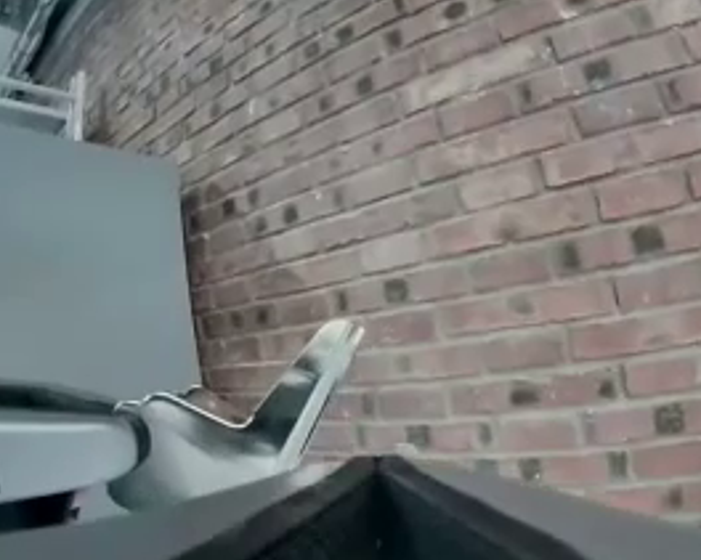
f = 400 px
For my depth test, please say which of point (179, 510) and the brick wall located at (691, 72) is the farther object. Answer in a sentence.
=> The farther one is the brick wall located at (691, 72).
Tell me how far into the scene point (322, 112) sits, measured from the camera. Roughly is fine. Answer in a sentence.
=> It's roughly 27 in from the lens.
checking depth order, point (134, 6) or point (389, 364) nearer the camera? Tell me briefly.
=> Point (389, 364).
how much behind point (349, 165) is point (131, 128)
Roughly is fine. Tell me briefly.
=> 16 in more distance.
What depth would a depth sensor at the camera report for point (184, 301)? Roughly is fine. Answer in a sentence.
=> The depth is 31 in.
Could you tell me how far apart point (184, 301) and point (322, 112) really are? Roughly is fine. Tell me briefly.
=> Just about 18 in.
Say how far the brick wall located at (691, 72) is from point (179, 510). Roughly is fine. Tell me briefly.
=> Roughly 25 in in a straight line.
